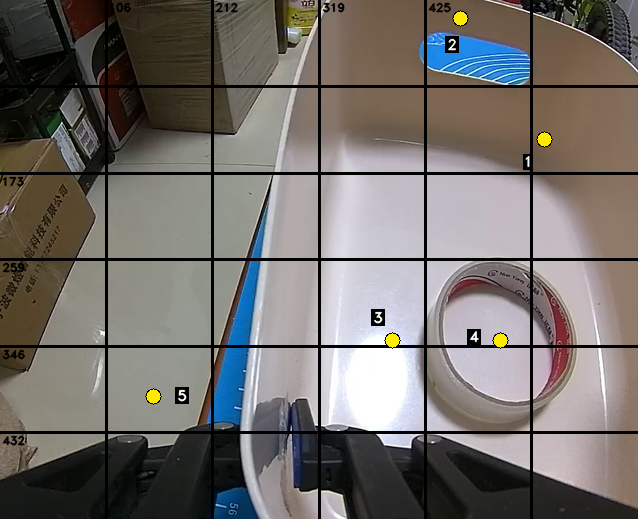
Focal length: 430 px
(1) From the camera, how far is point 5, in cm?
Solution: About 64.0cm.
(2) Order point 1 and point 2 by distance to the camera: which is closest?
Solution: That would be point 2.
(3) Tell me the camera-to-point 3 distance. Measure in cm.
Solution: Roughly 21.9cm.
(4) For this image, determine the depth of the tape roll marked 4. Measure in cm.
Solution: Approximately 21.8cm.
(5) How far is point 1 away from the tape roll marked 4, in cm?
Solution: Estimated: 16.6cm.
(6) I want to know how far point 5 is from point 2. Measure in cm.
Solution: Around 66.4cm.
